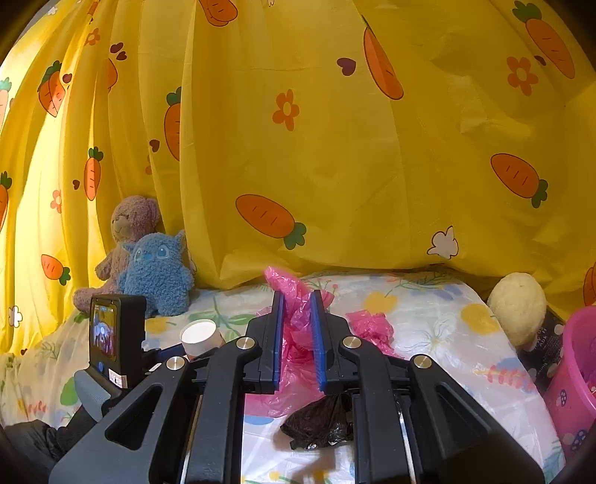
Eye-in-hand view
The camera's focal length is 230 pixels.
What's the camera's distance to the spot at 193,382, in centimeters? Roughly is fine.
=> 6 cm.
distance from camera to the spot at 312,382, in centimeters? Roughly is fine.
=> 13 cm.
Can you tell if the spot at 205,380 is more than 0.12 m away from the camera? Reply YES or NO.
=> NO.
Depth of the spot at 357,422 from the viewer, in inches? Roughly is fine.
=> 2 in.
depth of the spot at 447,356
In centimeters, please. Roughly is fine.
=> 23 cm.
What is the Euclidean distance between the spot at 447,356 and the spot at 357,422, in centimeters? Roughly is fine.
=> 28 cm.
